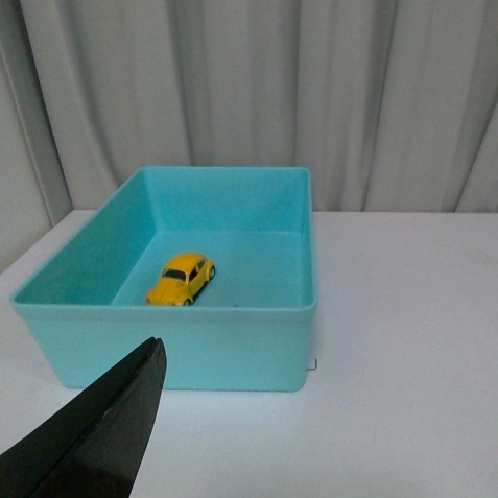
- Looking at the image, how far left or right of the fingertips is the teal bin located at (x=207, y=353)?
Options: right: 7.8 centimetres | left: 7.8 centimetres
- left: 7.8 centimetres
- Could you work out how far sideways the hand must move to line up with the yellow beetle toy located at (x=182, y=280)?
Options: left: 12.6 centimetres | right: 12.6 centimetres
- left: 12.6 centimetres
- depth of the teal bin located at (x=207, y=353)
Options: 35.3 centimetres | 20.8 centimetres
- 35.3 centimetres
- Please estimate how far the yellow beetle toy located at (x=182, y=280) lies ahead of the gripper tips along its pointing axis.
Options: 30.7 centimetres | 20.8 centimetres
- 30.7 centimetres
- Is it an upward or downward move in the gripper's image to point at the teal bin located at (x=207, y=353)?
Options: up | down
- down
